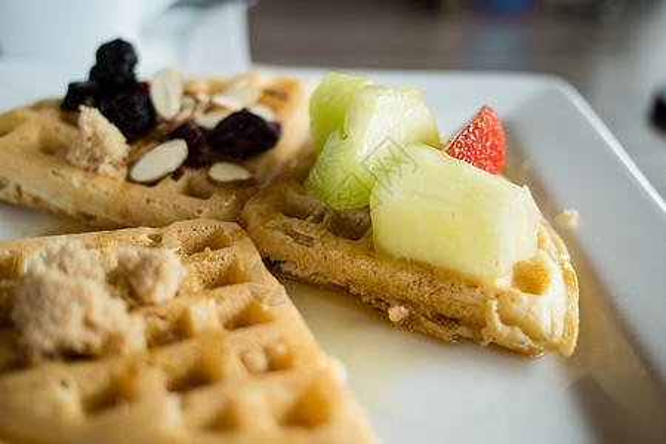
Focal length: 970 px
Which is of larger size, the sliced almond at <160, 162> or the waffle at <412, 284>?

Looks like the waffle.

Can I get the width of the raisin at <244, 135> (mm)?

13 millimetres or so.

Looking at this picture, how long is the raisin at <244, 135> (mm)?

It measures roughly 20 millimetres.

